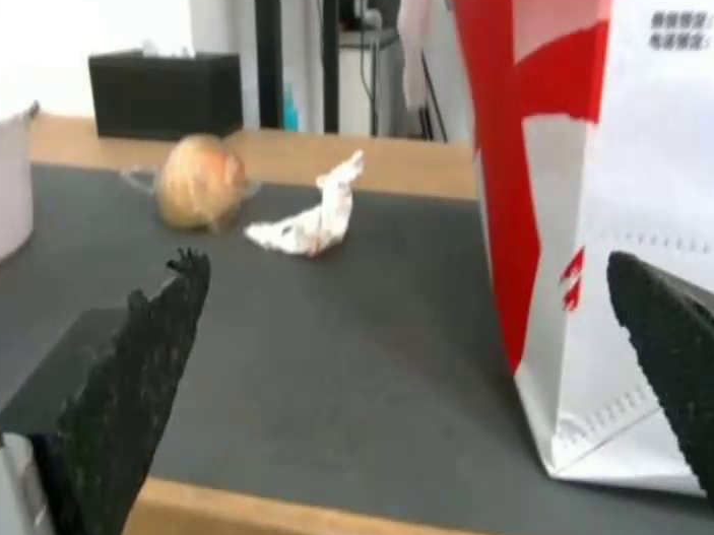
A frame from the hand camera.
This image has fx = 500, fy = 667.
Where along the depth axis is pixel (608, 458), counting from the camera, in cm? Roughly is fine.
I'd say 23 centimetres.

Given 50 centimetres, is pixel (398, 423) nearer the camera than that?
yes

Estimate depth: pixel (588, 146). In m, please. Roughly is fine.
Pixel (588, 146) sits about 0.21 metres away.

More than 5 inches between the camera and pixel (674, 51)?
yes

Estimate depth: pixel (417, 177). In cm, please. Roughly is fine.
67 centimetres, roughly.

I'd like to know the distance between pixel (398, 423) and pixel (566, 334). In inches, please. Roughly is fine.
My estimate is 4 inches.

